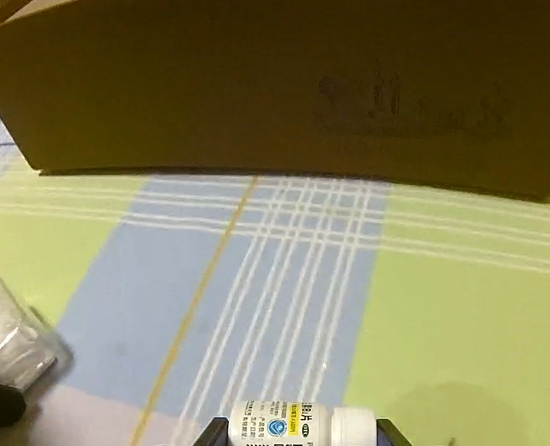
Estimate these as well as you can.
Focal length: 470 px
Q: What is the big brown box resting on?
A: It is resting on a green and blue cloth with white stripes.
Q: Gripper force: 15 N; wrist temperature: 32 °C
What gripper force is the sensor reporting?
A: 15 N
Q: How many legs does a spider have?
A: A spider has eight legs.
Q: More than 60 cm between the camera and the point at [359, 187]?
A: no
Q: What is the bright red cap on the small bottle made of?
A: The bottle's cap is not red; it is white.
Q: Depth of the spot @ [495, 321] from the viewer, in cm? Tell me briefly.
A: Looks like 19.0 cm.
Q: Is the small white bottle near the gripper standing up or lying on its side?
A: The bottle is lying on its side.
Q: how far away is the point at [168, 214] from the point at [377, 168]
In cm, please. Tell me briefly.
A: 12.0 cm
